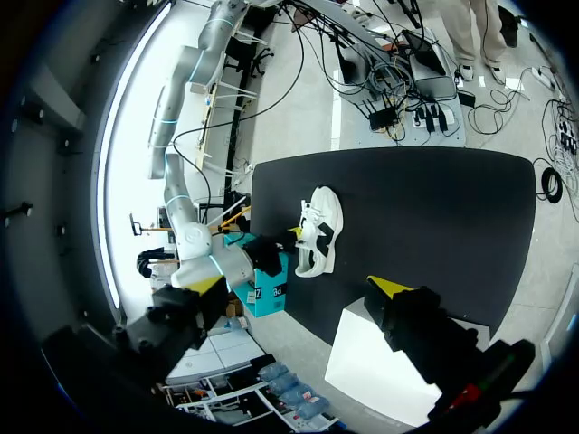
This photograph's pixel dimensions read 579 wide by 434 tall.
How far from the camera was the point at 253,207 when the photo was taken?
1055 mm

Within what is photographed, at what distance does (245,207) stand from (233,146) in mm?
1465

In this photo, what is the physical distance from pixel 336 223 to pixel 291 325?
6.647 ft

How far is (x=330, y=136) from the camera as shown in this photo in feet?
5.213

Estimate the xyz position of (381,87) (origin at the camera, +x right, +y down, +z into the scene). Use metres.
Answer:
(0.587, -0.840, 0.973)

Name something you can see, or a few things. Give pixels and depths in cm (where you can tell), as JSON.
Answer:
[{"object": "far-off shoe", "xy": [316, 230], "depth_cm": 54.9}, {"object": "shoebox", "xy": [388, 365]}]

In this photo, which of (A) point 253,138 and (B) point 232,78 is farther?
(B) point 232,78

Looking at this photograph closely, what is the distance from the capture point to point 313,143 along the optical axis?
1764mm

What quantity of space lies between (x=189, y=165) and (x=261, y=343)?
132.62 inches

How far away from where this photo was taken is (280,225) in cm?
84.7

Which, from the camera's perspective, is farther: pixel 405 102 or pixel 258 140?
pixel 258 140

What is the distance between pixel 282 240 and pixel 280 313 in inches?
83.36

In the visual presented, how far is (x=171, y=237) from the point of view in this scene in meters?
2.684

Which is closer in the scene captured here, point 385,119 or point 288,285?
point 288,285

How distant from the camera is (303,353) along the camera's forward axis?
1.866 meters

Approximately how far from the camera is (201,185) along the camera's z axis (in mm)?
3186

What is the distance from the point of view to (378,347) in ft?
1.008

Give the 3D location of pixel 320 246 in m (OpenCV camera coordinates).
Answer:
(0.080, 0.100, 0.557)
